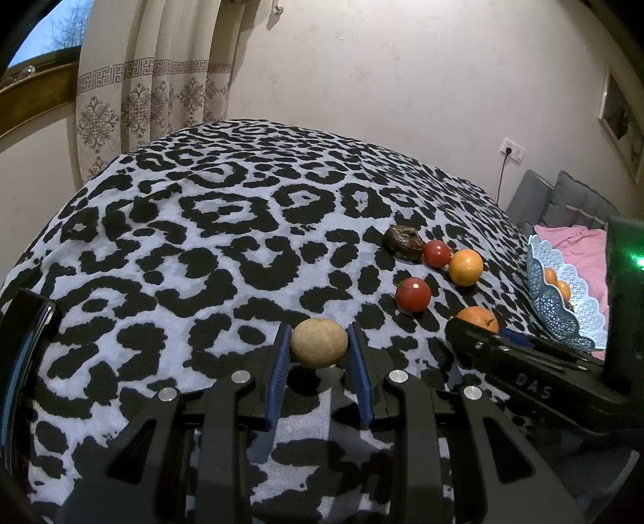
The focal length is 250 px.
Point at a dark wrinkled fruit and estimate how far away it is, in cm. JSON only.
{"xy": [401, 241], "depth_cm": 22.4}
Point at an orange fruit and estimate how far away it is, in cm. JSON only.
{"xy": [466, 264], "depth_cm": 21.0}
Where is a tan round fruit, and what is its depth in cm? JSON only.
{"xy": [318, 341], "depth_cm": 10.8}
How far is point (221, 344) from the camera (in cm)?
13.1
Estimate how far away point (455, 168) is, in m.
1.104
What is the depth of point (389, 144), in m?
1.084
